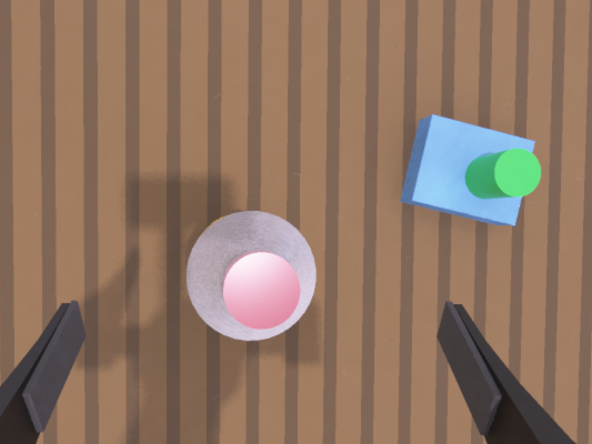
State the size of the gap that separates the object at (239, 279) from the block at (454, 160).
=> 3.7 in.
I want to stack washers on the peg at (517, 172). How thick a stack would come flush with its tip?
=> 1.4 in.
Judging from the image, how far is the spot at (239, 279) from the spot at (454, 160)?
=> 8.7 in.
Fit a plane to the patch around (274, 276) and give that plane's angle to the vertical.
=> 90 degrees.
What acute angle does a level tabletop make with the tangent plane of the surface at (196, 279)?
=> 60 degrees.
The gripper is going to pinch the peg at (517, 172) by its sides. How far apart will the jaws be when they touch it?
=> 1.2 in.
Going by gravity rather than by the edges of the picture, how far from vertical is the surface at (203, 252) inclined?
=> 30 degrees.
